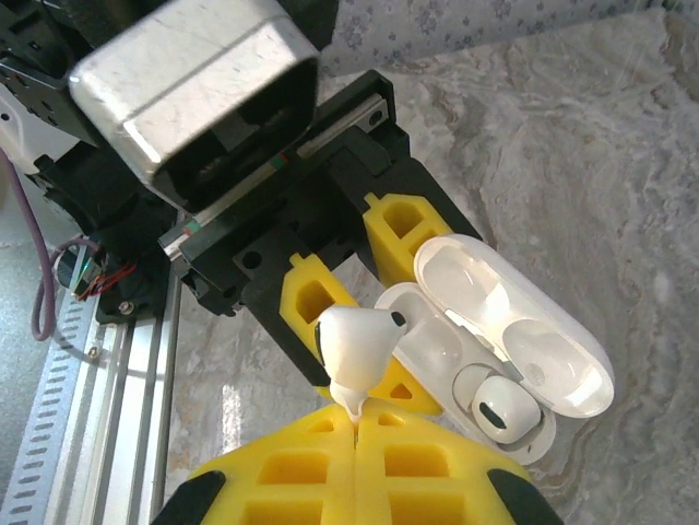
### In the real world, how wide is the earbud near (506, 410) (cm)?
I'd put it at 1.6 centimetres.

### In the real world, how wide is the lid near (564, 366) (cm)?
I'd put it at 1.9 centimetres.

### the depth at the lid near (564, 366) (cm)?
It's roughly 10.5 centimetres from the lens.

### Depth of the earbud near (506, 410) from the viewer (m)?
I'd say 0.105 metres.

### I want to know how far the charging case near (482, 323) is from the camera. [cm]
Estimated at 11.2 centimetres.

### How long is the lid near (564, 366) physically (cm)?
Somewhere around 5.9 centimetres.

